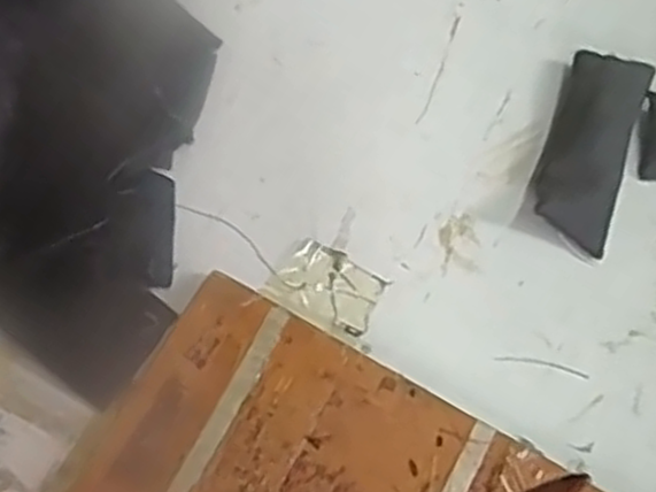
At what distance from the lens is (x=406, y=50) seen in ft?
1.542

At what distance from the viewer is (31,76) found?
38.9 centimetres

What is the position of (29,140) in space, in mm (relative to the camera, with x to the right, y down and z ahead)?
(-134, -47, 381)

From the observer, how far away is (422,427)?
0.383 m

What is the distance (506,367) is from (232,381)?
12.7 centimetres

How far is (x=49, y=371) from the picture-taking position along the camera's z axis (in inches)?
14.74

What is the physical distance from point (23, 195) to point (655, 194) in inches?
12.03

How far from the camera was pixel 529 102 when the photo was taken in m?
0.471

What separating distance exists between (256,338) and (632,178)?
0.209 metres

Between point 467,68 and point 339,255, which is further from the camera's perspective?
point 467,68

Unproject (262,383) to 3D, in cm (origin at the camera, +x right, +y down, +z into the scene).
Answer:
(-3.0, 6.0, 38.0)

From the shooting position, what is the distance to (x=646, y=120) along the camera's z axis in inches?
18.33

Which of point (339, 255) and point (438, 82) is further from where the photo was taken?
point (438, 82)

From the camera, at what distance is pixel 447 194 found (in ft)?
1.449

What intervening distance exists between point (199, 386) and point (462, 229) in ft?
0.494

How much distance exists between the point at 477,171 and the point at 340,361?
127mm

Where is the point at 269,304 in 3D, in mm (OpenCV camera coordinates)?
(-28, 26, 394)

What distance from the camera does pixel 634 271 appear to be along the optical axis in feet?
1.440

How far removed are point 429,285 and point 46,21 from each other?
0.725 feet

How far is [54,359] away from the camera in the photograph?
0.376m
